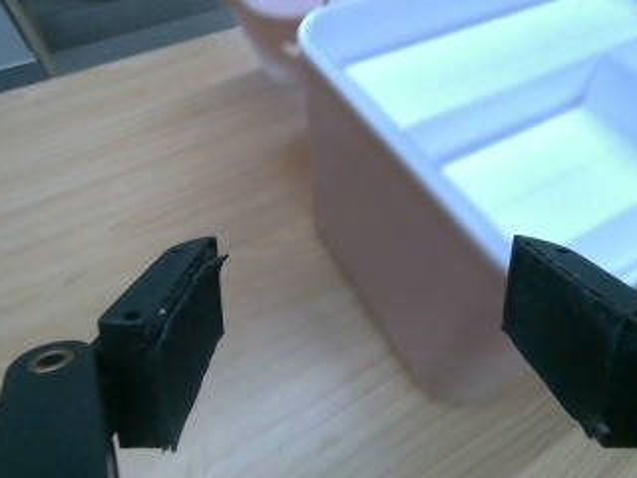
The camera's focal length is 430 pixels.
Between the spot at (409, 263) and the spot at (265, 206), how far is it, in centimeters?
13.7 cm

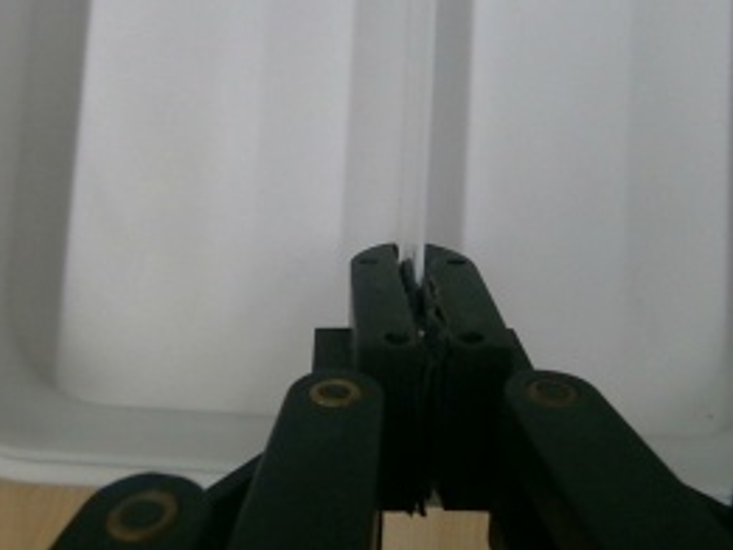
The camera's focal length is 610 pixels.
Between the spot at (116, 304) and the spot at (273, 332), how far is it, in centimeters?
4.9 cm

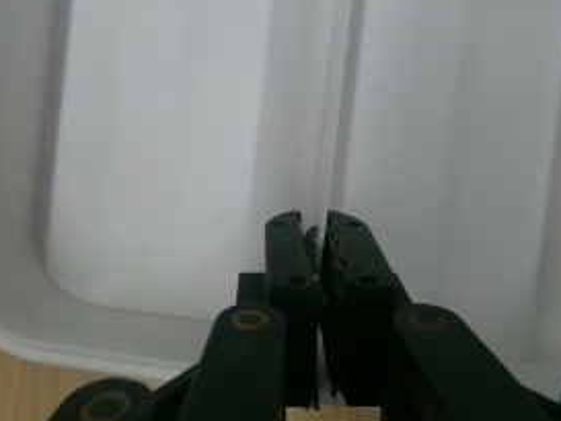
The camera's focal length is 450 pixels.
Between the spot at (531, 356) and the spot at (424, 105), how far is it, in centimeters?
11.0 cm

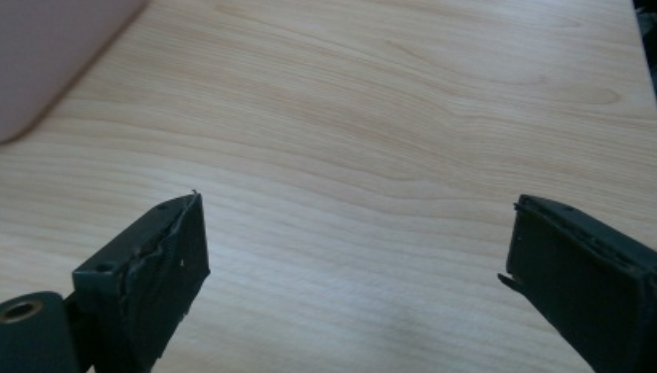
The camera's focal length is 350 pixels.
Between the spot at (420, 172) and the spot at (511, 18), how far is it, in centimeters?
14.9 cm

